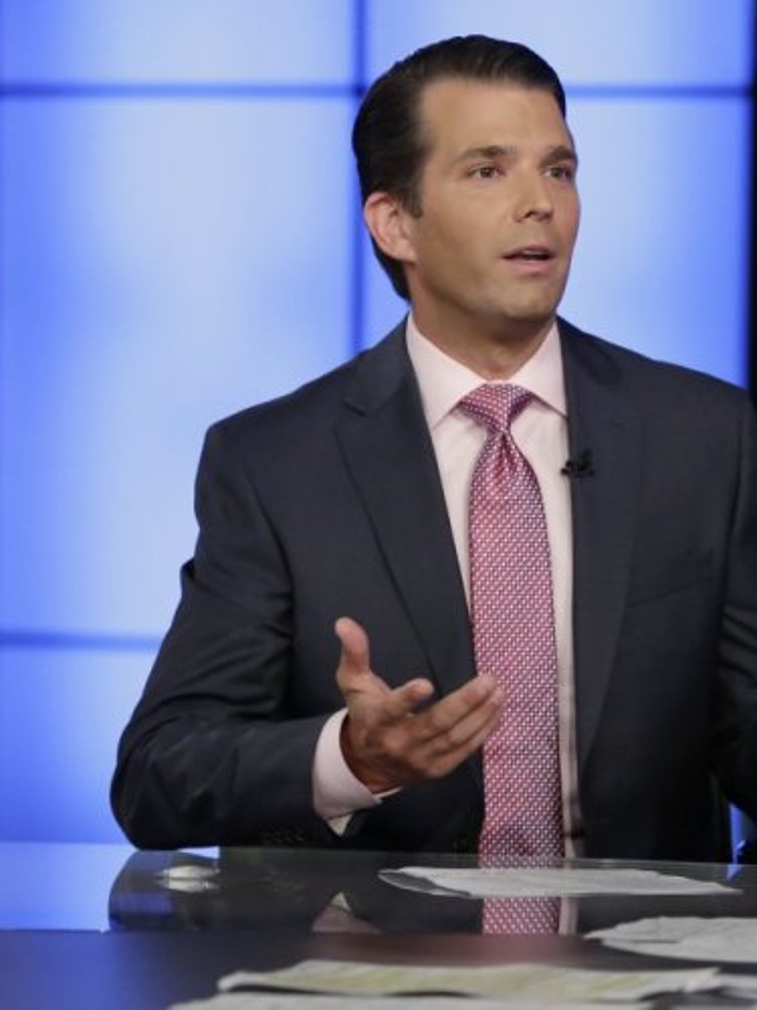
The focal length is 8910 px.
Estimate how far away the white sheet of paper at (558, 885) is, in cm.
655.2
